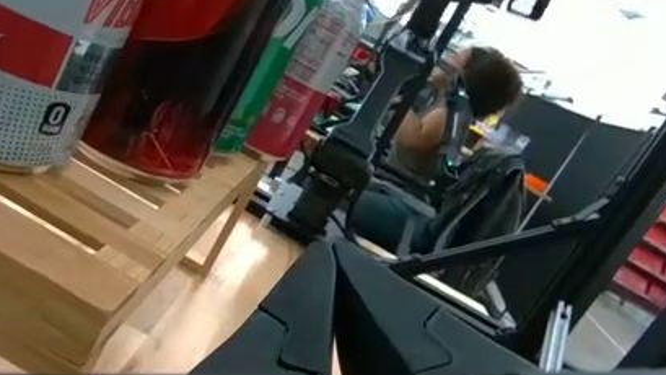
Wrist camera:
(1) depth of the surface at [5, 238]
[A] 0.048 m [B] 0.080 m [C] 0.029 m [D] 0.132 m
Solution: D
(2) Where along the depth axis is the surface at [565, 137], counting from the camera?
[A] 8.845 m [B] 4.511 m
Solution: B
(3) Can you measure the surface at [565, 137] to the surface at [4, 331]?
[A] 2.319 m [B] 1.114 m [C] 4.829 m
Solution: C
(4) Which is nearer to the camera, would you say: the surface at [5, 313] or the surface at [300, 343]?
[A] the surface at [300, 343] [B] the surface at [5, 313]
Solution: A
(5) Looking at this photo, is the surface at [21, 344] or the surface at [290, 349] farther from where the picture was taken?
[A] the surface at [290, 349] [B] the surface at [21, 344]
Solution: B
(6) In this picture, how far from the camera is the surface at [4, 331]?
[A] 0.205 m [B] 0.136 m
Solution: B
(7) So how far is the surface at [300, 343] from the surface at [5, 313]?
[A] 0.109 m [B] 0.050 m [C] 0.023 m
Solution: A
